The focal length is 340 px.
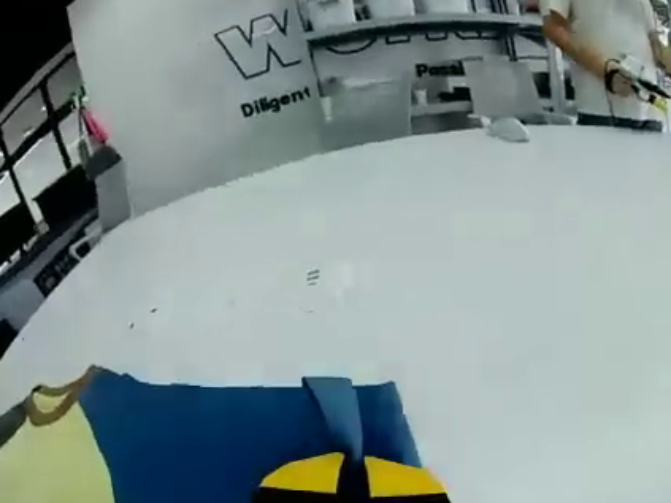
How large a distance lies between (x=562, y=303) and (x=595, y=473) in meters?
0.139

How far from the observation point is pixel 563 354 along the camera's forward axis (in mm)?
174

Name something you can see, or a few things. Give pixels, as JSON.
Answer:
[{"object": "person", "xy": [605, 26]}]

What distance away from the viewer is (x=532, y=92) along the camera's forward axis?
161.3 cm

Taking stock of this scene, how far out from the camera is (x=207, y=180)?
7.899ft

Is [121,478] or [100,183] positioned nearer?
[121,478]

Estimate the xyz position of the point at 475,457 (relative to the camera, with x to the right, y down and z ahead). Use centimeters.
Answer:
(7.3, 10.4, 13.8)

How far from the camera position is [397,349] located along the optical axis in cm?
22.0

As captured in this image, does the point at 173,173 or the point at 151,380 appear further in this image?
the point at 173,173

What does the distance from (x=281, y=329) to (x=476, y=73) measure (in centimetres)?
199.6

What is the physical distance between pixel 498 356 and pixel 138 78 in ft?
8.993

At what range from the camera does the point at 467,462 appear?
13.7 centimetres

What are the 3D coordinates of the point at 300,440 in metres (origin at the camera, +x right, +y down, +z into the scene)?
(-0.021, 0.107, 0.169)

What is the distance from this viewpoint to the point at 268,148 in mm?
2391

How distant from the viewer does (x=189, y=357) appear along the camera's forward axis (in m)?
0.266

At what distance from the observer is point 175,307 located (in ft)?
1.157

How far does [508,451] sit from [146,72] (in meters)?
2.779

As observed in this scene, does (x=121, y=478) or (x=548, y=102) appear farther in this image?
(x=548, y=102)
